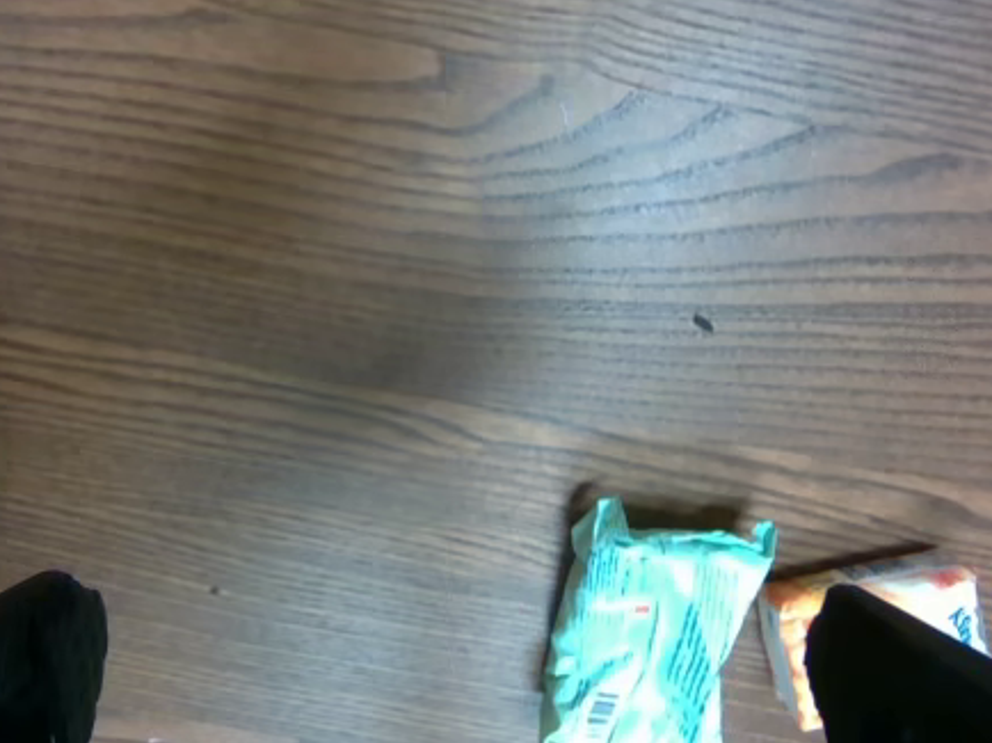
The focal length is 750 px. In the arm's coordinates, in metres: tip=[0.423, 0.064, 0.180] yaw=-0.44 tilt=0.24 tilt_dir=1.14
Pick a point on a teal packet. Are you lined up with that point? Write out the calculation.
Teal packet: pixel (661, 590)
Going straight down, the gripper lands at: (447, 342)
Error right in the image ≈ 0.079 m
Error up in the image ≈ -0.086 m
Image right, in the arm's axes = (cos(yaw), sin(yaw)) = (cos(-0.44), sin(-0.44)) = (0.905, -0.426)
Image up, in the arm's axes = (-sin(yaw), cos(yaw)) = (0.426, 0.905)
Move = error right × image right + error up × image up = 0.079 × (0.905, -0.426) + (-0.086) × (0.426, 0.905) = (0.035, -0.111) m
New position = tip + move = (0.423, 0.064) + (0.035, -0.111) = (0.458, -0.047) m
Length of the move = √(0.035² + (-0.111)²) = 0.116 m
Lined up (within 0.02 m)? 0.116 ≥ 0.02, so no
